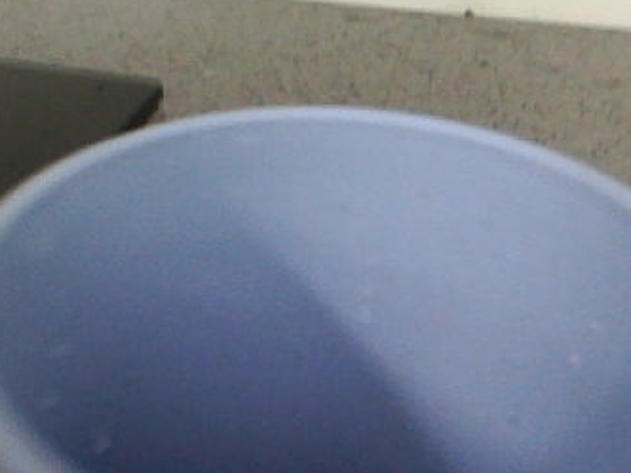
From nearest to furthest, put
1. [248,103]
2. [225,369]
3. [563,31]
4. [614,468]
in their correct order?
[614,468] → [225,369] → [248,103] → [563,31]

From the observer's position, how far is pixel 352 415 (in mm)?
134

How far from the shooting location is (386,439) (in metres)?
0.133

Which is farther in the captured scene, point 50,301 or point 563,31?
point 563,31

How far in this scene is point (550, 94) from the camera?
36.5 centimetres

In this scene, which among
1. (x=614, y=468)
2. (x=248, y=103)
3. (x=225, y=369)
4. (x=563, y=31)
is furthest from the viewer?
(x=563, y=31)

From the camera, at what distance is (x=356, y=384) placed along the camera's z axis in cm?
13.2

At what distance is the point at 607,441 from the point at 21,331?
0.066m

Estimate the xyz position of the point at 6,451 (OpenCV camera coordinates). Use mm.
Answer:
(-27, 19, 83)

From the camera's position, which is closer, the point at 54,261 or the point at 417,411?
the point at 54,261

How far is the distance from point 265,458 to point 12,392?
4.7 centimetres

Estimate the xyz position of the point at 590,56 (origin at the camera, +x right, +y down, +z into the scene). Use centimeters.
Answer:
(11.5, -7.5, 39.0)

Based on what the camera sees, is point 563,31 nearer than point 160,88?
No

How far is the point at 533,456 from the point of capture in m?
0.117

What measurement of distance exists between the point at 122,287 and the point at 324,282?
1.11 inches

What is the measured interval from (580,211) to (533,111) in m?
0.252

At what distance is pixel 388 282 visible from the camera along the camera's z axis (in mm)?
127

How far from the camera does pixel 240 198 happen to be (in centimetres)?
12.1

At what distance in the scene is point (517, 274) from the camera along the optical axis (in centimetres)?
11.8

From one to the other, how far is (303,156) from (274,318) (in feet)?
0.075

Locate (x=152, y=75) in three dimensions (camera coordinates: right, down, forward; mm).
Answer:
(-66, -66, 375)

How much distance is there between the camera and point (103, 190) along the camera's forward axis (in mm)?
111
